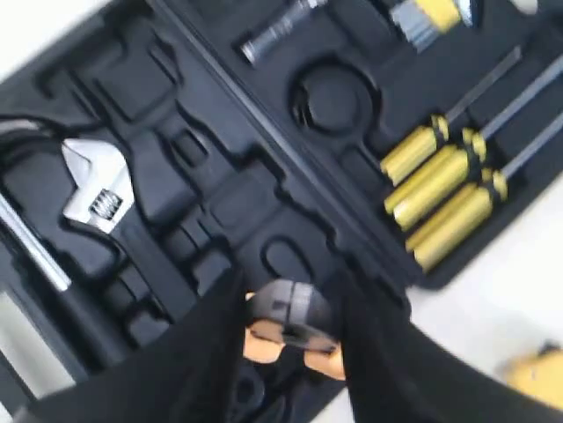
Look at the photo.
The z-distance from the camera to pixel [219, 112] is 27.4 centimetres.
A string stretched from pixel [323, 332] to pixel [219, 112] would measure 21.1 centimetres.
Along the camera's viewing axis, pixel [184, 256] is 28.1 centimetres out.
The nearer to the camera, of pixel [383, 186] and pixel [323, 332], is pixel [323, 332].
